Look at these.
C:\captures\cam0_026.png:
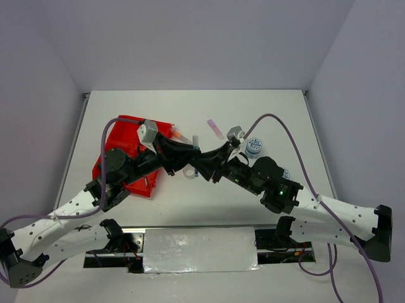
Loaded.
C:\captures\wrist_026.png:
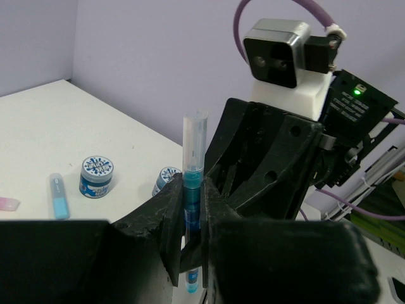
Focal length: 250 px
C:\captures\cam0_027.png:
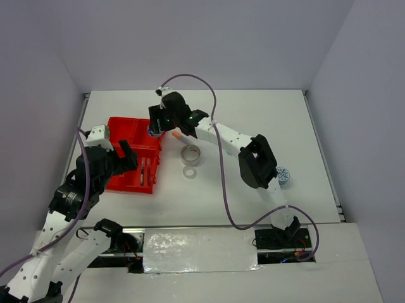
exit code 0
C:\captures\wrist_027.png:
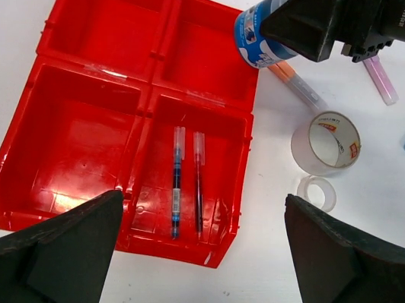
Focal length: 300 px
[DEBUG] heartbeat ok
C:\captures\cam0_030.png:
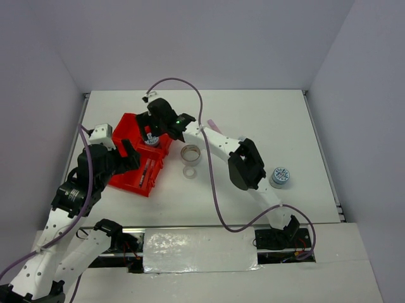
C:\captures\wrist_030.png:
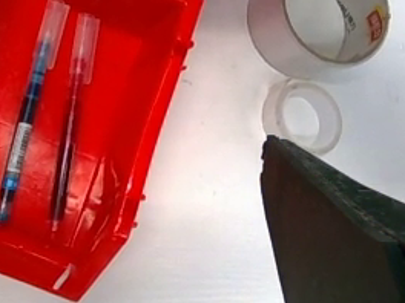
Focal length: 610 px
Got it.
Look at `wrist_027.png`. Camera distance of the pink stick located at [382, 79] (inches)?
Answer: 19.0
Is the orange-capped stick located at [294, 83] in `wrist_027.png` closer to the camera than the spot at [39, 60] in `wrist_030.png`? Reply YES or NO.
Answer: NO.
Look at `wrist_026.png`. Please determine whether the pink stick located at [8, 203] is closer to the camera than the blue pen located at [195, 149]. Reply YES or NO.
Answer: NO.
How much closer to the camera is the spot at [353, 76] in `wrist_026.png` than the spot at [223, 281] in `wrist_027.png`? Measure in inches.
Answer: 6.0
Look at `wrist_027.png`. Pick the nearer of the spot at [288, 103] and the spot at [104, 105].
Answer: spot at [104, 105]
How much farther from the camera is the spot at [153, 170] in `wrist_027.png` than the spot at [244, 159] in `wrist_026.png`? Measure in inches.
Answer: 7.1
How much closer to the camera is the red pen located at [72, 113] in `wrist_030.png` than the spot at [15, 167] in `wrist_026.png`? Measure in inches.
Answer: 6.2
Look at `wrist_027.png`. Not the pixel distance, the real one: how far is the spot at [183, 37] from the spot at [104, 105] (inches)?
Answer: 5.9
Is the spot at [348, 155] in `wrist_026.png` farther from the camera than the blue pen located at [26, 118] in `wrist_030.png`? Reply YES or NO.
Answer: NO.
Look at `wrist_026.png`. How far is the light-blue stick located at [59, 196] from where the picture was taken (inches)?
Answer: 19.4
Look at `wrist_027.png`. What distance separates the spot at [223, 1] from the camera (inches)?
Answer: 18.7
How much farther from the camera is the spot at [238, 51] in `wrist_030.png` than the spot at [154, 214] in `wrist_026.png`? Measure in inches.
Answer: 13.2
